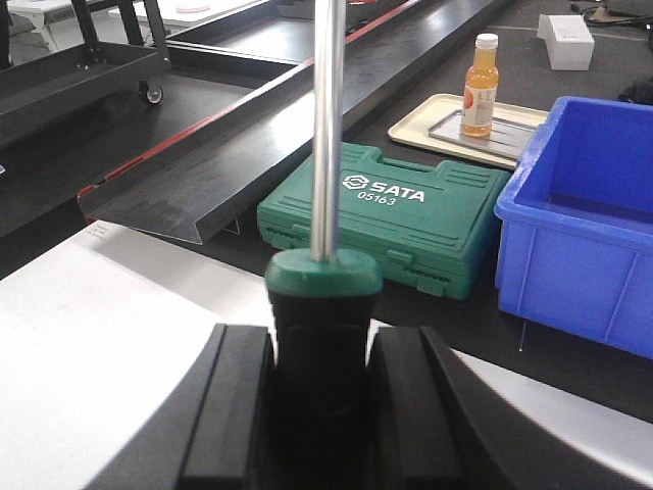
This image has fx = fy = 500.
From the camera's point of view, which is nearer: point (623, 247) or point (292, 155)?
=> Point (623, 247)
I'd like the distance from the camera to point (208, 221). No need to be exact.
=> Roughly 0.74 m
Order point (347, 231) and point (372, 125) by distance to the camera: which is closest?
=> Point (347, 231)
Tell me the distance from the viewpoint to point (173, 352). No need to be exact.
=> Roughly 0.70 m
